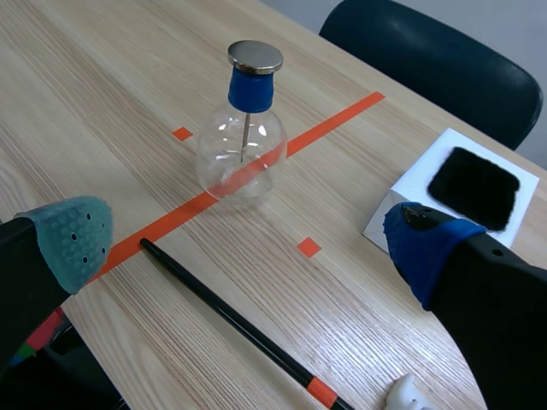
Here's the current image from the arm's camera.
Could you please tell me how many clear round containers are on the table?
There is one clear round container.
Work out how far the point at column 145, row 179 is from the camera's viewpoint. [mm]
370
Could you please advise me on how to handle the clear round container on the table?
Gently, keeping it upright
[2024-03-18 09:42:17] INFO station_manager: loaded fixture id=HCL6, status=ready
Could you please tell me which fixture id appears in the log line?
HCL6
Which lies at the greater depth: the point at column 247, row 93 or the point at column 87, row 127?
point at column 87, row 127
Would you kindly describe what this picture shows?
Two gripper fingers with blue and teal tips reach over a light wooden table holding a clear round container with a blue neck and metal top, a black stick, orange tape markings and a white box with a black patch on top.
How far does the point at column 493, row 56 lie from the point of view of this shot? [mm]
569
